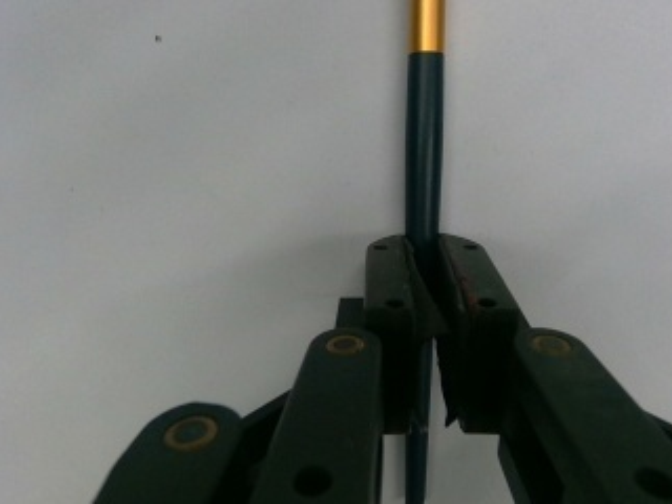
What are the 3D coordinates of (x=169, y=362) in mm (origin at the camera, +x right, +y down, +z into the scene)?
(-40, 27, 114)

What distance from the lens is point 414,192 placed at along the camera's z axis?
9.5 cm

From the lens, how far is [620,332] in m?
0.104

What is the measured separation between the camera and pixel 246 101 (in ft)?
0.330

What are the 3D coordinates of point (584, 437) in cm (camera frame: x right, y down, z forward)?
(2.8, 2.1, 4.9)

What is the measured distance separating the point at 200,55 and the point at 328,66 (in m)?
0.027

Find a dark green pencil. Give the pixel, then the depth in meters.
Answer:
(425,135), 0.091 meters

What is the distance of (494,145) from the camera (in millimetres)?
98

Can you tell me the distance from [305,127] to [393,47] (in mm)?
25

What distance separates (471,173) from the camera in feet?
0.327

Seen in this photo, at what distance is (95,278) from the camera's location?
4.38 inches

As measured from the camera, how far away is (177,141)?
0.103 metres

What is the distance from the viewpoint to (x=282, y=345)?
0.111 metres

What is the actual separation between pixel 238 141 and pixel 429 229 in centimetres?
4.6

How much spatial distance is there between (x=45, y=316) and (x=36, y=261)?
13 millimetres
